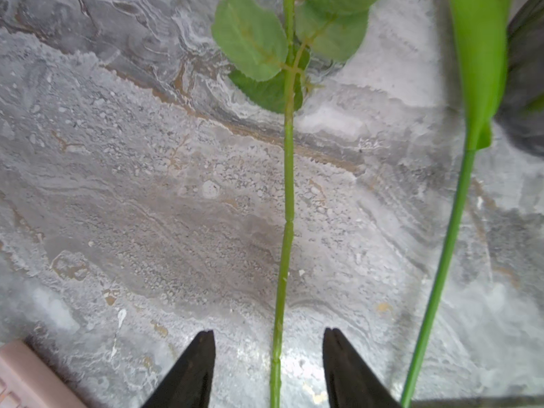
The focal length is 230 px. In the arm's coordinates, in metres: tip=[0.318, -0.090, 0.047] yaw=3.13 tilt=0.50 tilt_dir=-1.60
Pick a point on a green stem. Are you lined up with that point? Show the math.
Green stem: at (469, 154)
Going straight down, the gripper lands at: (268, 301)
Gap right in the picture ≈ 0.105 m
Gap up in the picture ≈ 0.077 m
Picture right, in the arm's axes = (cos(yaw), sin(yaw)) = (cos(3.13), sin(3.13)) = (-1.000, 0.012)
Picture up, in the arm's axes = (-sin(yaw), cos(yaw)) = (-0.012, -1.000)
Move = gap right × picture right + gap up × picture up = 0.105 × (-1.000, 0.012) + 0.077 × (-0.012, -1.000) = (-0.106, -0.076) m
Target = tip + move = (0.318, -0.090) + (-0.106, -0.076) = (0.212, -0.166) m
Distance to move = √((-0.106)² + (-0.076)²) = 0.130 m
Lined up (within 0.02 m)? 0.130 ≥ 0.02, so no
